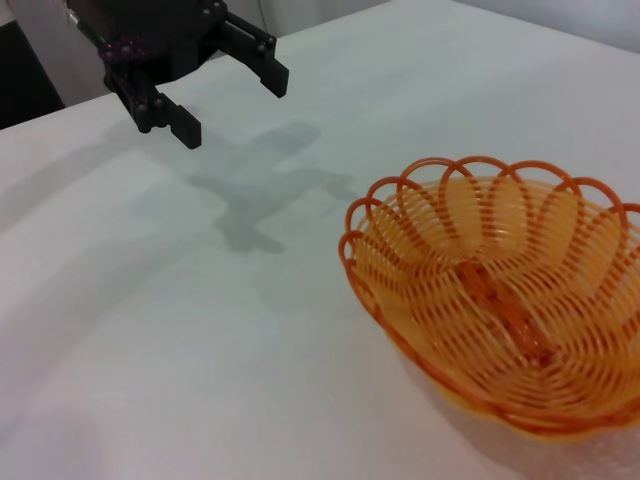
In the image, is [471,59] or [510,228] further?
[471,59]

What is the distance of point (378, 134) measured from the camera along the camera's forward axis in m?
0.533

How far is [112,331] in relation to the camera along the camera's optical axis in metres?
0.380

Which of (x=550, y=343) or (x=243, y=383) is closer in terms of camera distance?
(x=550, y=343)

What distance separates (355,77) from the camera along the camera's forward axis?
25.59 inches

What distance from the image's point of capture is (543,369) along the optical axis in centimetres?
26.9

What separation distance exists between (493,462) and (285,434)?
0.317ft

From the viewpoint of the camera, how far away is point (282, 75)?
372mm

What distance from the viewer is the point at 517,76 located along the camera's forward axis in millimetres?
580

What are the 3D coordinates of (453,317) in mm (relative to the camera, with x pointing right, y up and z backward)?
(62, -37, -296)

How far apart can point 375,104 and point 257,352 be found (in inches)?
12.74

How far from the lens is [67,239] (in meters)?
0.481

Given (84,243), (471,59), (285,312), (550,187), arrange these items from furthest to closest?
(471,59), (84,243), (285,312), (550,187)

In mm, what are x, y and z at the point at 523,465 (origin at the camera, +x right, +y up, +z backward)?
(83, -95, -259)

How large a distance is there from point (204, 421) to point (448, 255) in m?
0.154

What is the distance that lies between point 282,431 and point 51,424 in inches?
5.08

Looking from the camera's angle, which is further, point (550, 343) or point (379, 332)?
point (379, 332)

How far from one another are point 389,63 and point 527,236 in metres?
0.395

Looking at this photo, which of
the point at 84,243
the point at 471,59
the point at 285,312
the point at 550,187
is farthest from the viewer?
the point at 471,59

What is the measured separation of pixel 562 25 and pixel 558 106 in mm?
205

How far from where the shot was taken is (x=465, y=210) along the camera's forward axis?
33.1cm

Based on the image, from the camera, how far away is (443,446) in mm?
273

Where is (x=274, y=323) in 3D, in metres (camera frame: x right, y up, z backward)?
(-0.031, -0.049, -0.359)
